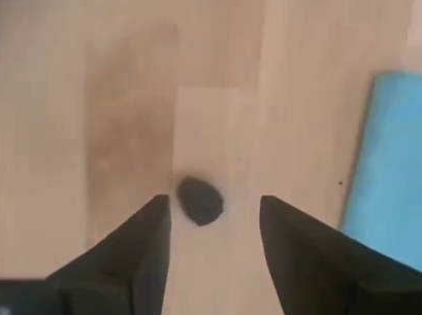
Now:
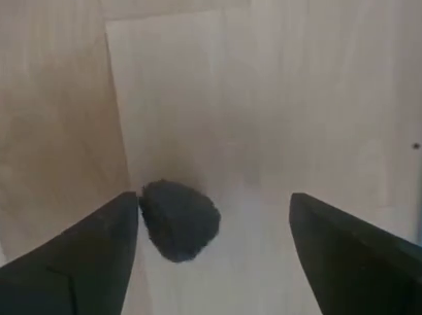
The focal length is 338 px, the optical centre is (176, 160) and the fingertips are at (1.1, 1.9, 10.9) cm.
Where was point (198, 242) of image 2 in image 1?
[210, 216]
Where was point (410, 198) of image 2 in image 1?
[334, 211]
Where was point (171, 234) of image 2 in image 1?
[198, 209]
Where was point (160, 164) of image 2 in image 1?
[192, 169]
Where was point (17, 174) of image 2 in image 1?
[109, 165]
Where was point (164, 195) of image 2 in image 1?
[192, 185]
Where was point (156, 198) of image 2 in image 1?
[187, 186]
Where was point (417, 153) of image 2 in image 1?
[340, 187]
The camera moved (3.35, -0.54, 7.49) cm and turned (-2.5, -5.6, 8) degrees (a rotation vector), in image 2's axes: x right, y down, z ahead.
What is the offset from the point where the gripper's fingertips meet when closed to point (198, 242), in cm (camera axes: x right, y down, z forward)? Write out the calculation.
In image 1: (210, 216)
Lens distortion: small
With the camera's turn undone = (210, 216) rotated by (2.5, 5.6, -8) degrees = (250, 194)
Parallax in x = 250 - 198 = 52 px
Pixels from centre = 250 - 176 = 74 px
Depth = (focal length * move right - pixels from centre * move ahead) / parallax = (338 * 3.35 - 74 * 7.49) / 52 = (1132.3 - 554.26) / 52 = 578.04 / 52 = 11.1 cm
Right of the camera = (x - centre x) * depth / focal length = (198 - 176) * 11.1 / 338 = 0.7 cm
Down from the camera = (y - centre y) * depth / focal length = (242 - 160) * 11.1 / 338 = 2.7 cm
From the fingertips = (right, down, depth) - fingertips = (0.7, 2.7, 11.1) - (1.1, 1.9, 10.9) = (-0.4, 0.8, 0.2) cm
Is that point where the fingertips would close? yes
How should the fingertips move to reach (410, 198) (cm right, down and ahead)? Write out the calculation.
In image 1: (334, 211)
Lens distortion: small
With the camera's turn undone = (334, 211) rotated by (2.5, 5.6, -8) degrees = (380, 172)
Parallax in x = 380 - 410 = -30 px
Pixels from centre = 380 - 176 = 204 px
Depth = (focal length * move right - pixels from centre * move ahead) / parallax = (338 * 3.35 - 204 * 7.49) / (-30) = (1132.3 - 1527.96) / (-30) = -395.66 / (-30) = 13.2 cm
Right of the camera = (x - centre x) * depth / focal length = (410 - 176) * 13.2 / 338 = 9.1 cm
Down from the camera = (y - centre y) * depth / focal length = (198 - 160) * 13.2 / 338 = 1.5 cm
From the fingertips = (right, down, depth) - fingertips = (9.1, 1.5, 13.2) - (1.1, 1.9, 10.9) = (8.0, -0.4, 2.3) cm
Is that point where the fingertips would close? no
